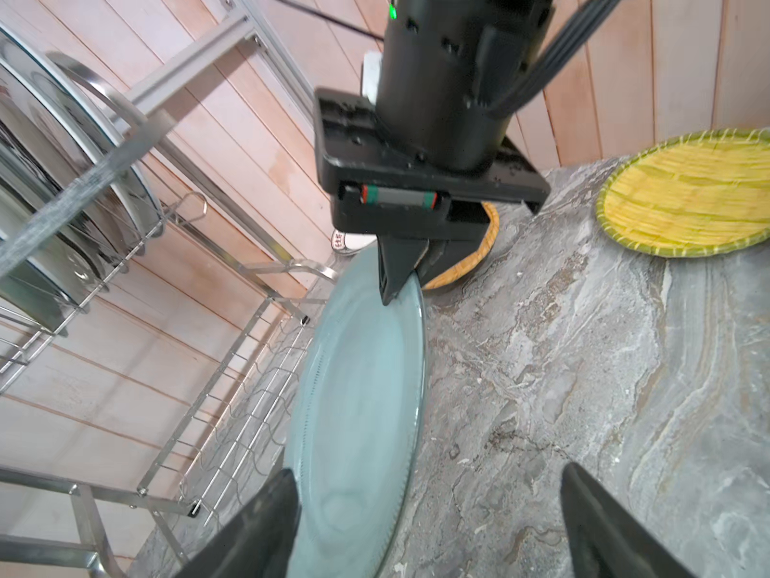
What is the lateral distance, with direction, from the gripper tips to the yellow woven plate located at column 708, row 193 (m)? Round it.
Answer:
Right by 0.30 m
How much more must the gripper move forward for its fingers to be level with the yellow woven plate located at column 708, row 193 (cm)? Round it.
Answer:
29 cm
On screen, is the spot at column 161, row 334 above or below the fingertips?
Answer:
Above
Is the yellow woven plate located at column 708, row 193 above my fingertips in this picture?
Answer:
Yes
